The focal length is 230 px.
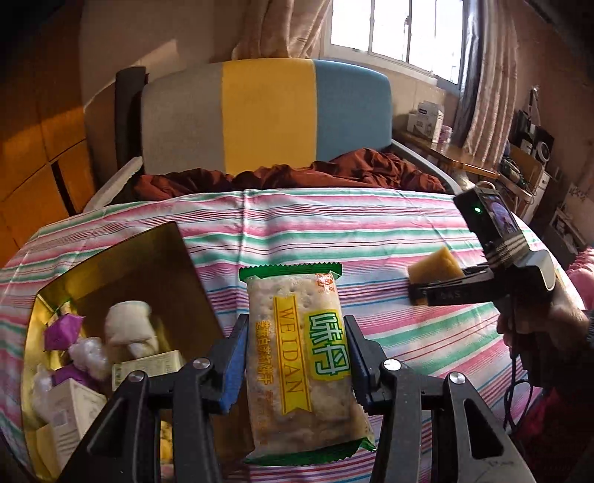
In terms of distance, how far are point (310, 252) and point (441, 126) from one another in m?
1.294

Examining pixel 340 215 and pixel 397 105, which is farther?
pixel 397 105

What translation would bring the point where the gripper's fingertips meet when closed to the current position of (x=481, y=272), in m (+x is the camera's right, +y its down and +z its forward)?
(0.164, -0.023, 0.021)

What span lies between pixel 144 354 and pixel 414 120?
5.049 feet

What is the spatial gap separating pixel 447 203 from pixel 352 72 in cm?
72.7

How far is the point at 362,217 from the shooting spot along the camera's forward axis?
15.24 inches

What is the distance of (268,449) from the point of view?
0.069m

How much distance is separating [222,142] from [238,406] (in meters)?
0.903

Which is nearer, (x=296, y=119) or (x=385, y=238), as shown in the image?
(x=385, y=238)

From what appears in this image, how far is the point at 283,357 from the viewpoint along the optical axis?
0.307 feet

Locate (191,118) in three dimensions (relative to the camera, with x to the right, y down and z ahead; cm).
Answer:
(-41.9, -56.8, 71.9)

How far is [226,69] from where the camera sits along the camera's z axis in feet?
2.126

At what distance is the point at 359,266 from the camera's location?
0.979ft

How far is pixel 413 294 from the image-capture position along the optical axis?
262mm

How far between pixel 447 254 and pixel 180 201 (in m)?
0.457

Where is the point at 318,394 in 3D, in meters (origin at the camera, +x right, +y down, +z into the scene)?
(0.010, 0.055, 0.082)

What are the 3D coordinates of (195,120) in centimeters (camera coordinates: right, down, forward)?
(-40.1, -55.9, 72.7)

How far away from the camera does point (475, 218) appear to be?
153mm

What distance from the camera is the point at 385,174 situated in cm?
64.3

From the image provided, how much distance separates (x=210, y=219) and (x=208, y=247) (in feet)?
0.264

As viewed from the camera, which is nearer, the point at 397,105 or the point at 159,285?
the point at 159,285

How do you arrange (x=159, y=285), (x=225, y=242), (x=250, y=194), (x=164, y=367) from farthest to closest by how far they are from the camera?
(x=250, y=194), (x=225, y=242), (x=159, y=285), (x=164, y=367)

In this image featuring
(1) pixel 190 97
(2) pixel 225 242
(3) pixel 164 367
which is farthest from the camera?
(1) pixel 190 97

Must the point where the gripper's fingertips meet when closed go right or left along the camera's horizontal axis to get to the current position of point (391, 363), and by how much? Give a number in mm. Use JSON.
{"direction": "right", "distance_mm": 36}

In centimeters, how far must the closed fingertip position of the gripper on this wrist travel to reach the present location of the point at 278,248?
19.6

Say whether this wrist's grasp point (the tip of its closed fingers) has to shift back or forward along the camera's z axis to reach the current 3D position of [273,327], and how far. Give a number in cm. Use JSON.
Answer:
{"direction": "back", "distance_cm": 2.7}

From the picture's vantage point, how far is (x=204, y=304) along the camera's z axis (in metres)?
0.242
